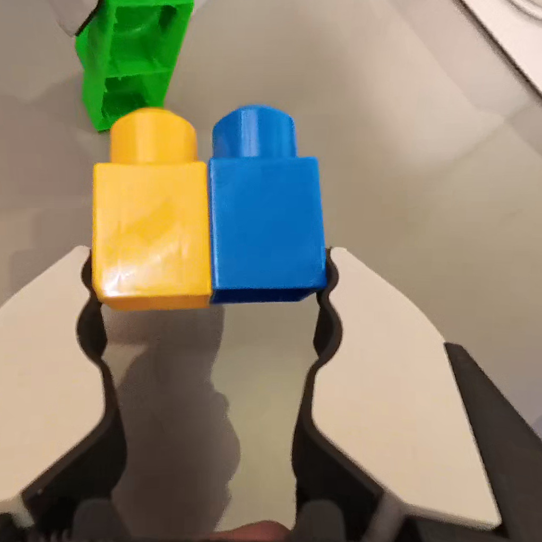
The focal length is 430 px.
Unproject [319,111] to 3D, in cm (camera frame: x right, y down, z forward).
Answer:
(2.5, -9.0, 25.1)

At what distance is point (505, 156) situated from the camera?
11.83 inches

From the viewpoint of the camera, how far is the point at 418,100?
0.288 m

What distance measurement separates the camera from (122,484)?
14.3 centimetres

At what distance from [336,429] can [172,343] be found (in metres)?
0.110

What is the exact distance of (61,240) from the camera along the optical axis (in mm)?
165

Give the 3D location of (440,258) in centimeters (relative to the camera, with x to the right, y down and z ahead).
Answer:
(8.8, -0.7, 24.5)

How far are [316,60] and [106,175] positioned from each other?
0.195 meters

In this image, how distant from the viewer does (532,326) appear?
0.253 meters

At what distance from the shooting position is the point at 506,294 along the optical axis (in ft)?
0.835

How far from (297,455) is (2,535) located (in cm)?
4.9

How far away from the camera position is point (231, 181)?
118mm

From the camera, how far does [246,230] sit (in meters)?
0.116

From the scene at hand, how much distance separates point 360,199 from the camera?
0.238 meters

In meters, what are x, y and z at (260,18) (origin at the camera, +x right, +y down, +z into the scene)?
(-0.008, -0.150, 0.260)
